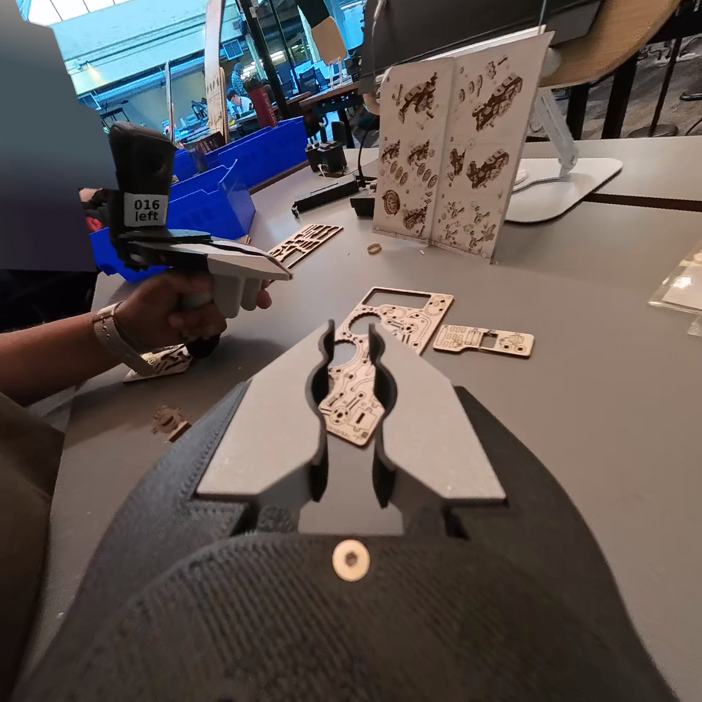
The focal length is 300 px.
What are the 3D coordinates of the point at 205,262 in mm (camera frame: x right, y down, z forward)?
(-116, -71, 243)

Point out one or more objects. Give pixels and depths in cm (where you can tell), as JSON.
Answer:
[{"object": "propped instruction sheet", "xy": [453, 154], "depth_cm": 30.2}, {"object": "smaller cut sheet", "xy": [484, 340], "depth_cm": 23.4}, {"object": "small ring", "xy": [374, 248]}]

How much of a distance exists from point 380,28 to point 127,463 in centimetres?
53.3

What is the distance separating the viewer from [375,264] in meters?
0.369

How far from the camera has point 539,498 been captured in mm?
63

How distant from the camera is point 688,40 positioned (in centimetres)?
270.1

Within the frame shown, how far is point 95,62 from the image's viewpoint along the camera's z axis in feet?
14.108

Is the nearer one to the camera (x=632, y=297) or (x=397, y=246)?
(x=632, y=297)

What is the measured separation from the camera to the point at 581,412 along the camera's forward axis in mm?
174

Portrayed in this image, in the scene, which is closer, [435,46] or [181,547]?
[181,547]

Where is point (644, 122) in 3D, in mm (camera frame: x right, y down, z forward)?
(1964, -1532, 2003)

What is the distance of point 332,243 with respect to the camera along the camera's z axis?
0.451 meters

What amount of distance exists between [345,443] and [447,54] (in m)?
0.371

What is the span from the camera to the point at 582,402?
179 millimetres

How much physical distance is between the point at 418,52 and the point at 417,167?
0.115m

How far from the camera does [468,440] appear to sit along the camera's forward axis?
7.5 cm

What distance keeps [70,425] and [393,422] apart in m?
0.397
